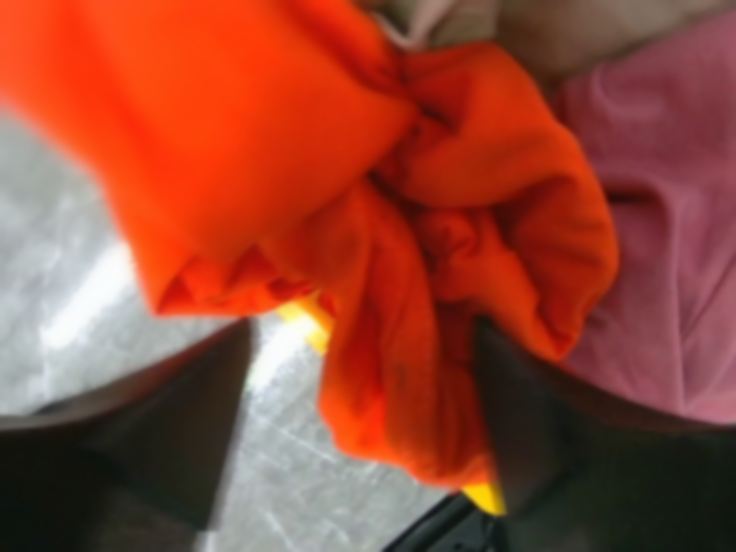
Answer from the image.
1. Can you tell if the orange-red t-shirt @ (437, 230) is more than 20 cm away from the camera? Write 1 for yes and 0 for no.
0
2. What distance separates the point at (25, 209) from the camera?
It's roughly 22.2 cm from the lens.
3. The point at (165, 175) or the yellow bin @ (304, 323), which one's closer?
That would be the point at (165, 175).
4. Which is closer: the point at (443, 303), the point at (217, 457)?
The point at (217, 457), it seems.
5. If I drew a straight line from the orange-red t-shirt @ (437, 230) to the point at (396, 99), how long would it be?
They're about 4.0 cm apart.
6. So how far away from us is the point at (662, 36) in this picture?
It's roughly 11.9 cm from the lens.
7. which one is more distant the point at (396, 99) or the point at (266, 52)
The point at (396, 99), by depth.
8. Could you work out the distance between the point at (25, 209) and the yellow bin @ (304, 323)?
It comes to 15.5 cm.
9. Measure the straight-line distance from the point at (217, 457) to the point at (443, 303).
Around 7.7 cm.
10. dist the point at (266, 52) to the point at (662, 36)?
Approximately 10.3 cm.
